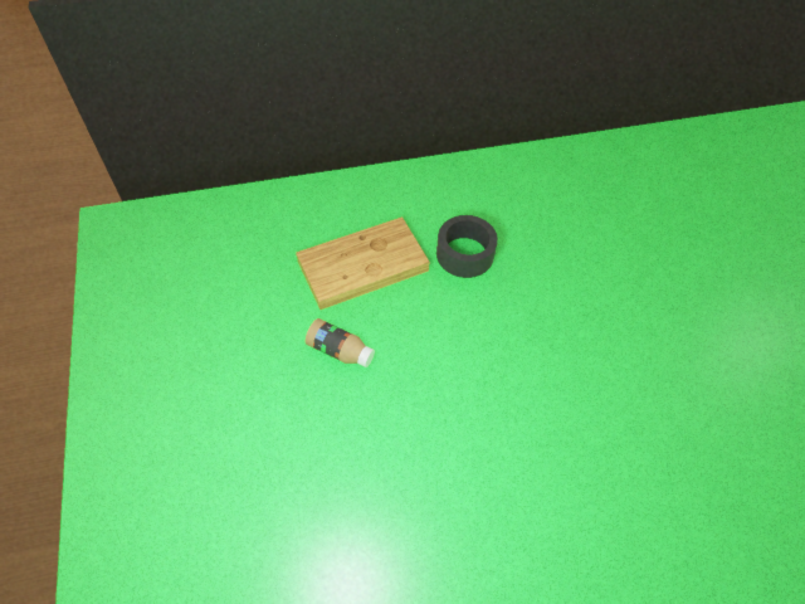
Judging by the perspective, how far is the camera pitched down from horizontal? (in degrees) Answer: 56°
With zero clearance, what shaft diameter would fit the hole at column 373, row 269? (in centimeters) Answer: 2.9 cm
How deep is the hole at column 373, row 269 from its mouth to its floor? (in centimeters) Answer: 0.9 cm
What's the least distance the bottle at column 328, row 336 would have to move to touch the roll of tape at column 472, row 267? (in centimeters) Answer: 21.1 cm
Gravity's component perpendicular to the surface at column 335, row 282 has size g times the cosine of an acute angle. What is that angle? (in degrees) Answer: 0°
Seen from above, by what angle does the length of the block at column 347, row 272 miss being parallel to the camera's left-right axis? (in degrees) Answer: 25°
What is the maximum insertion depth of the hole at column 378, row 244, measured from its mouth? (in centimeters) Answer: 1.7 cm
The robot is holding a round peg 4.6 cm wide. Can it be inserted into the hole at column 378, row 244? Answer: nope
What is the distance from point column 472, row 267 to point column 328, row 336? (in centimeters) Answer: 27.7 cm
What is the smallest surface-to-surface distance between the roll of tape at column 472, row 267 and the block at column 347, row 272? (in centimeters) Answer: 2.4 cm
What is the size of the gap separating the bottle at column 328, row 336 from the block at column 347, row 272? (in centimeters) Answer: 3.6 cm
